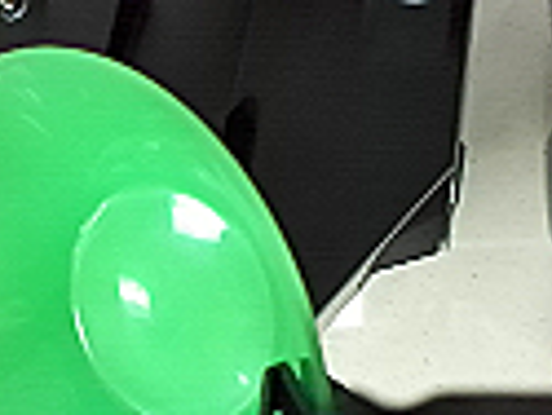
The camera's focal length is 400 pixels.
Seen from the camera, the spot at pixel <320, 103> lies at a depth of 418 millimeters.
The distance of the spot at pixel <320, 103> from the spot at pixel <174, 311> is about 310 millimeters.
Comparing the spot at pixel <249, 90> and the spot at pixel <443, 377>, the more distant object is the spot at pixel <443, 377>.
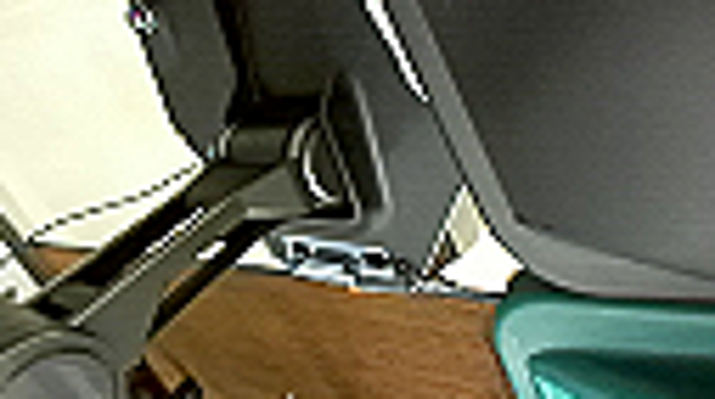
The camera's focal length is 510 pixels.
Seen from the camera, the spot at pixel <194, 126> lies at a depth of 905 millimeters.
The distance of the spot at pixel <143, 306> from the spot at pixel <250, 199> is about 161 millimeters.
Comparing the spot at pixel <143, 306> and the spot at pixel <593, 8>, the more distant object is the spot at pixel <143, 306>.
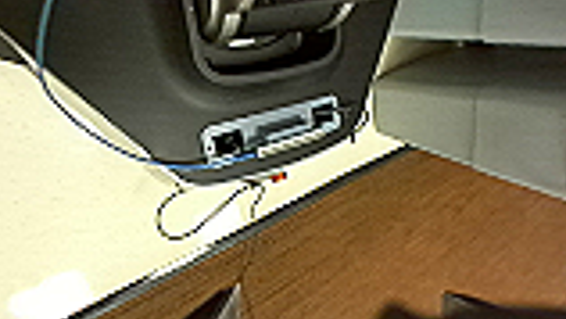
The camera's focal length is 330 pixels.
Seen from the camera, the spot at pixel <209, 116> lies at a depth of 402 millimeters.
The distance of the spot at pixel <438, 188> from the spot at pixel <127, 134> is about 1341 millimeters.
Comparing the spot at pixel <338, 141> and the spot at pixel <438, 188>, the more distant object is the spot at pixel <438, 188>.
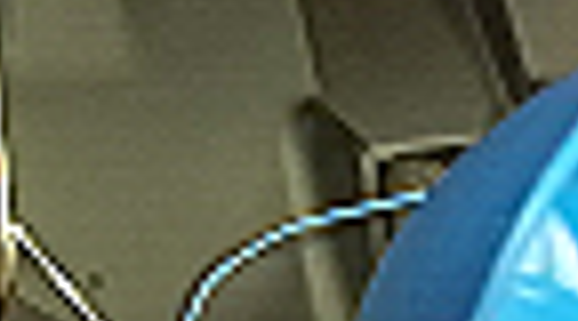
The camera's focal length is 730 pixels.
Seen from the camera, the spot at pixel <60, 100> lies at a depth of 444 millimeters.
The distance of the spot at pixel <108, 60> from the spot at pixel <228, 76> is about 80 millimeters.
